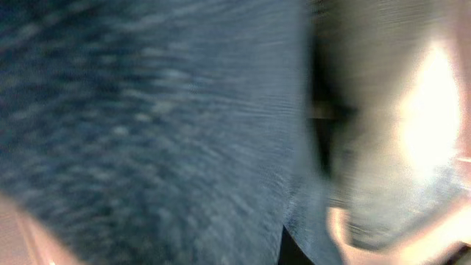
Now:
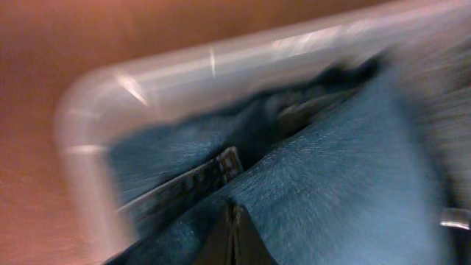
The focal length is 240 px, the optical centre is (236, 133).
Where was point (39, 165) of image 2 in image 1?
out of view
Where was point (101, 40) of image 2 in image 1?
out of view
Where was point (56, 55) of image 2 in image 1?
out of view
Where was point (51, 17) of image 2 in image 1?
out of view
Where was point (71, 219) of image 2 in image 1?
out of view
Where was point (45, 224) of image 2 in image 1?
out of view
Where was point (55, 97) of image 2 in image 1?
out of view
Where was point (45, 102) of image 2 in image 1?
out of view
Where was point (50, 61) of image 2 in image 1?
out of view
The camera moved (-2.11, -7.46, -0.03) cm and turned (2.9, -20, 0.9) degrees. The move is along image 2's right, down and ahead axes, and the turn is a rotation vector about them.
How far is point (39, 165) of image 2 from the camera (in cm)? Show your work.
Match in image 1: out of view, so can't triangulate
Depth by eye: about 22.1 cm
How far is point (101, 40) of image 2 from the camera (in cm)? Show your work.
Match in image 1: out of view, so can't triangulate
Depth by eye: about 22.8 cm
